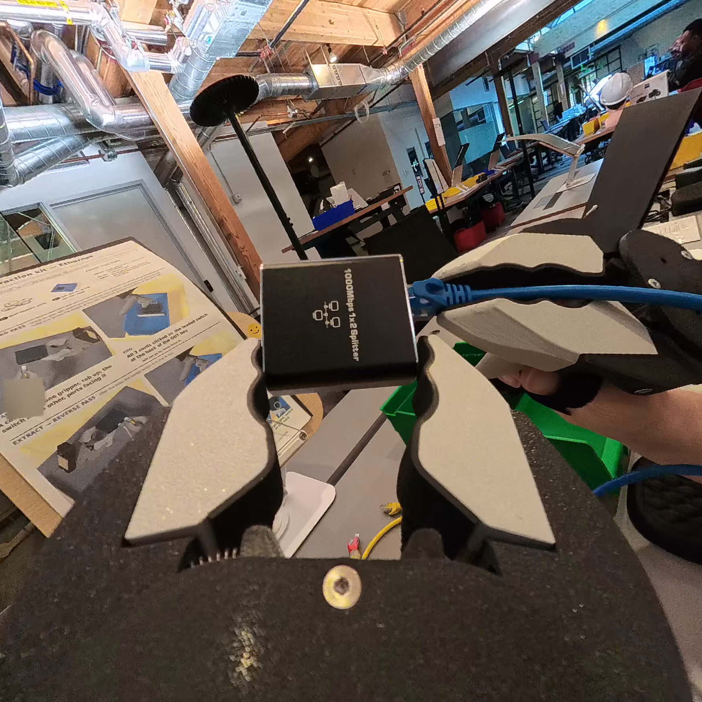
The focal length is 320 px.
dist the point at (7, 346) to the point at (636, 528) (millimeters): 704
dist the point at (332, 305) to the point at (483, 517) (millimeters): 84
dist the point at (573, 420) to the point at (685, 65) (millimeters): 4795
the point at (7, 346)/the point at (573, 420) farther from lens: point at (7, 346)
